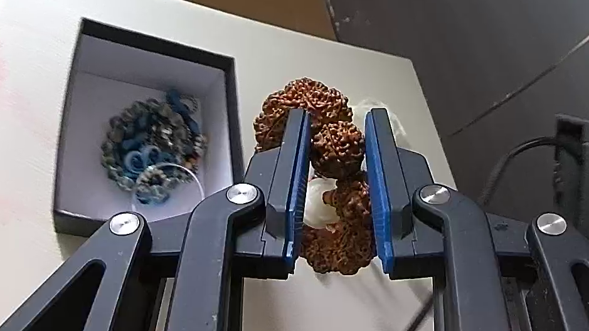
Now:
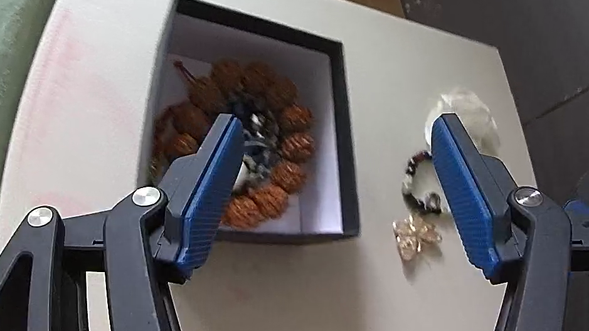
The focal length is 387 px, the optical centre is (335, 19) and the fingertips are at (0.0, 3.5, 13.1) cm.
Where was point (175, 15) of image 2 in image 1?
[81, 36]
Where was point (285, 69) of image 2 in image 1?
[184, 84]
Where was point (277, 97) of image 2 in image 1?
[177, 110]
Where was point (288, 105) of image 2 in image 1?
[187, 117]
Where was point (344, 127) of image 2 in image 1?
[235, 137]
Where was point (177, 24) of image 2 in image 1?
[83, 45]
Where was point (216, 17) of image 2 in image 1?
[118, 38]
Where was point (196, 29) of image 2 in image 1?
[101, 49]
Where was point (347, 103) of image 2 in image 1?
[237, 113]
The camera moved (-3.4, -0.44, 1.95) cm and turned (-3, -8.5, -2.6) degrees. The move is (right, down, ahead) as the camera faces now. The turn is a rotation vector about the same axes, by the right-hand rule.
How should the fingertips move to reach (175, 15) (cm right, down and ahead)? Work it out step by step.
In image 1: (81, 36)
Lens distortion: too large to triangulate
Depth by eye ≈ 19.7 cm
Right of the camera ≈ -8.7 cm
Down from the camera ≈ -0.2 cm
Offset = (right, down, depth) - fingertips = (-8.7, -0.2, 19.7) - (0.0, 3.5, 13.1) = (-8.7, -3.7, 6.6) cm
Between the fingers? no
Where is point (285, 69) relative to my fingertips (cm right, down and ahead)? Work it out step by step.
In image 1: (184, 84)
Lens distortion: too large to triangulate
Depth by eye ≈ 23.0 cm
Right of the camera = (x - centre x) · depth / focal length = (285 - 335) · 23.0 / 387 = -3.0 cm
Down from the camera = (y - centre y) · depth / focal length = (69 - 19) · 23.0 / 387 = 3.0 cm
Offset = (right, down, depth) - fingertips = (-3.0, 3.0, 23.0) - (0.0, 3.5, 13.1) = (-3.0, -0.5, 9.9) cm
Between the fingers? no
